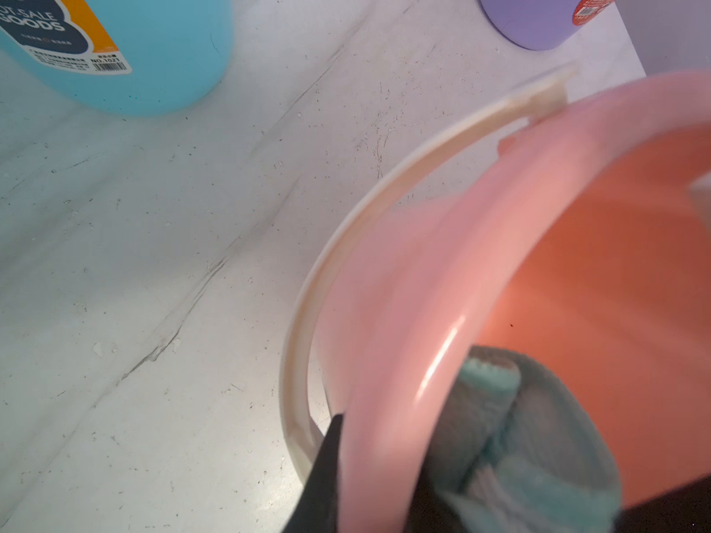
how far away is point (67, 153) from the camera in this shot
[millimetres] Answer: 267
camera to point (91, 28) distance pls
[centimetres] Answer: 17.7
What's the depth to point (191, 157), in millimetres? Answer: 287
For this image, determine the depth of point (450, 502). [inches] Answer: 2.4
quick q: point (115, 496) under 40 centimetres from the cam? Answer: Yes
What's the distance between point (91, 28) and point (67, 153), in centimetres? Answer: 13.5
